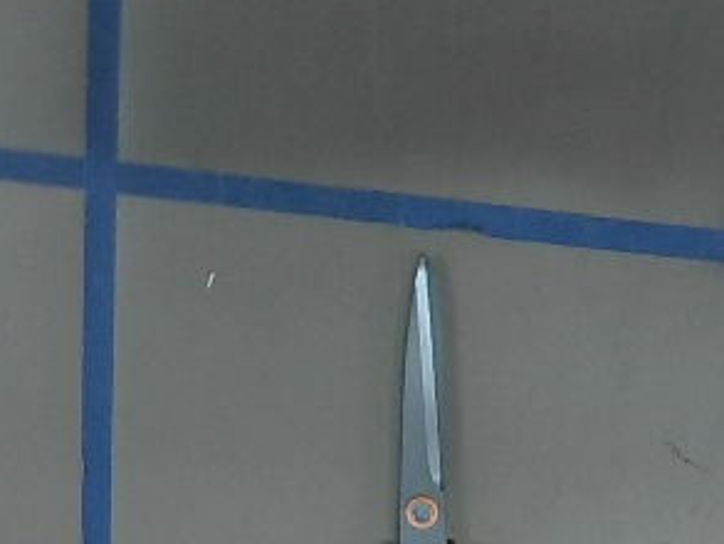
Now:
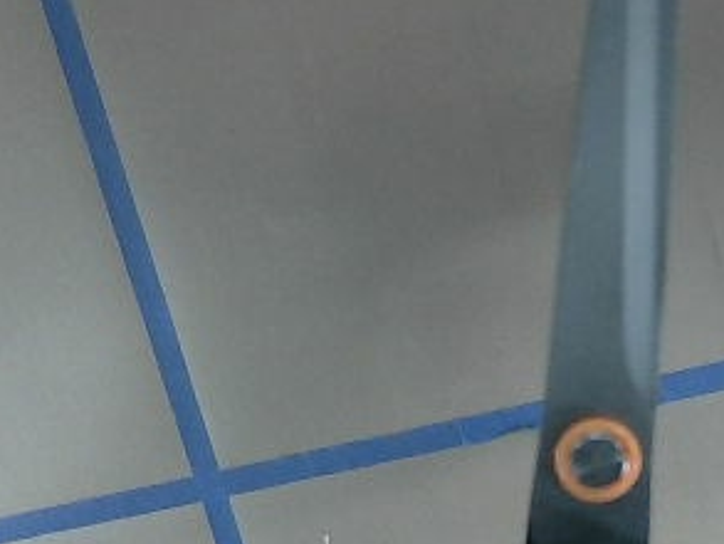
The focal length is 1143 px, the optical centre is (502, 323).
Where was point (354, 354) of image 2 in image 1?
[315, 83]
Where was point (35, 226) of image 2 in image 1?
out of view
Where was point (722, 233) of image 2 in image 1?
out of view
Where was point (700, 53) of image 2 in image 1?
out of view
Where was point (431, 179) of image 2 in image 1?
out of view
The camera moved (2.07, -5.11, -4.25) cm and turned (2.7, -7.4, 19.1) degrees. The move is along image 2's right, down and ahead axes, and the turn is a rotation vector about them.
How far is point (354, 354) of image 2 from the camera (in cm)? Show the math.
Match in image 1: (315, 83)
Lens distortion: small
Without the rotation = (315, 83) rotated by (-2.7, 7.4, -19.1) degrees = (405, 190)
Shift in y = 190 - 354 = -164 px
Pixels from centre = 190 - 323 = -133 px
Depth = (focal length * move down - pixels from centre * move ahead) / shift = (1143 * (-5.11) - (-133) * (-4.25)) / (-164) = (-5840.73 - 565.25) / (-164) = -6405.98 / (-164) = 39.1 cm
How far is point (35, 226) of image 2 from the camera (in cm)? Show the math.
Match in image 1: out of view, so can't triangulate
Estimated depth ~ 39.2 cm
